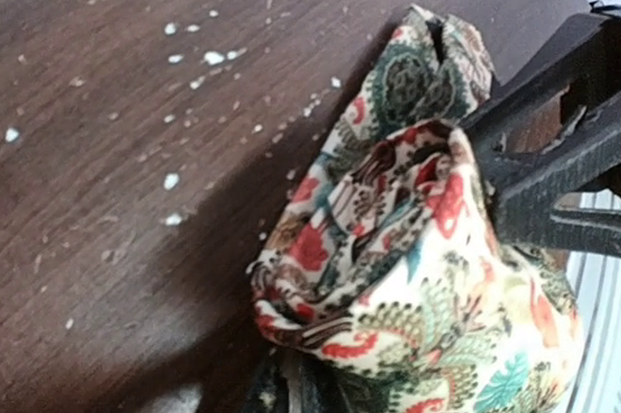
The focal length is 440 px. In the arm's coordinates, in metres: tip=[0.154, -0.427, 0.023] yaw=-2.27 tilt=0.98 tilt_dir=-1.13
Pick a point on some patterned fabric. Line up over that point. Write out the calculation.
Patterned fabric: at (446, 328)
Where the gripper would land: (296, 373)
Error right in the picture ≈ 0.007 m
Error up in the picture ≈ 0.009 m
Picture right, in the arm's axes = (cos(yaw), sin(yaw)) = (cos(-2.27), sin(-2.27)) = (-0.644, -0.765)
Picture up, in the arm's axes = (-sin(yaw), cos(yaw)) = (0.765, -0.644)
Move = error right × picture right + error up × picture up = 0.007 × (-0.644, -0.765) + 0.009 × (0.765, -0.644) = (0.002, -0.011) m
Goal = tip + move = (0.154, -0.427) + (0.002, -0.011) = (0.156, -0.438) m
Length of the move = √(0.002² + (-0.011)²) = 0.011 m
Lined up before the move (within 0.02 m)? 0.011 < 0.02, so yes
